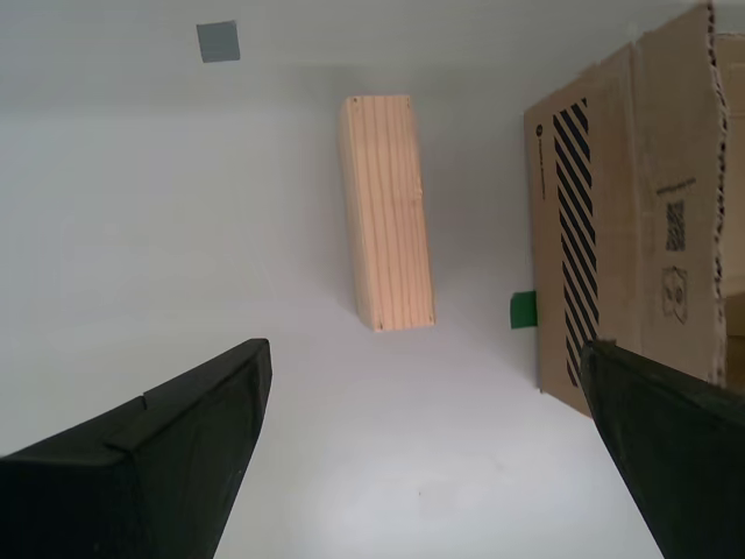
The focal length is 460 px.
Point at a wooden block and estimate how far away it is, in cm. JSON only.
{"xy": [378, 144], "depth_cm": 24.1}
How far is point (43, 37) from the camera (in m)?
0.27
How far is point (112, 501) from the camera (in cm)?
5.4
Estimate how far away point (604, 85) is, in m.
0.23
